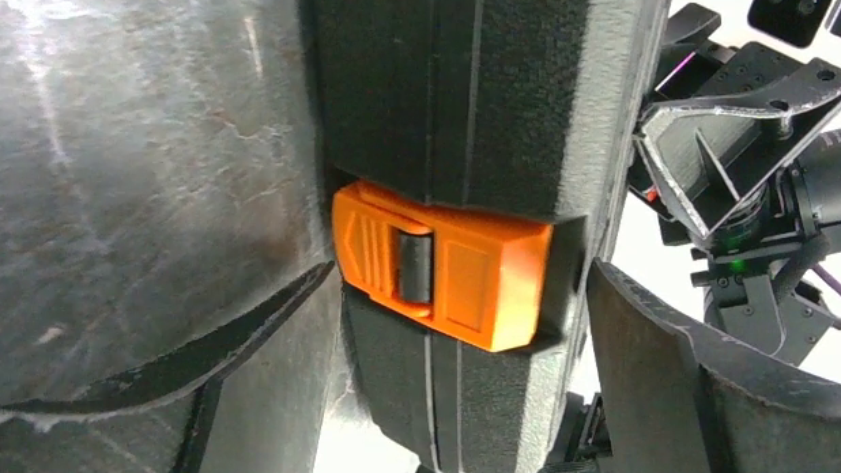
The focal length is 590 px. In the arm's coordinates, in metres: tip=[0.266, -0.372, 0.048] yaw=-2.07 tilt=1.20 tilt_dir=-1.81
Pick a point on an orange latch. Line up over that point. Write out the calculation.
Orange latch: at (481, 250)
Where the gripper would land: (464, 277)
Offset right in the image: about -0.013 m, after correcting for the viewing angle (in raw pixels, the point is right of the landing spot)
Offset up in the image: about 0.022 m
Image right, in the arm's axes = (cos(yaw), sin(yaw)) = (cos(-2.07), sin(-2.07)) = (-0.479, -0.878)
Image up, in the arm's axes = (-sin(yaw), cos(yaw)) = (0.878, -0.479)
Move = offset right * image right + offset up * image up = -0.013 * (-0.479, -0.878) + 0.022 * (0.878, -0.479) = (0.026, 0.001) m
Target = tip + move = (0.266, -0.372) + (0.026, 0.001) = (0.292, -0.371) m
Distance to move = sqrt(0.026^2 + 0.001^2) = 0.026 m
Lined up before moving (within 0.02 m)? 0.026 >= 0.02, so no
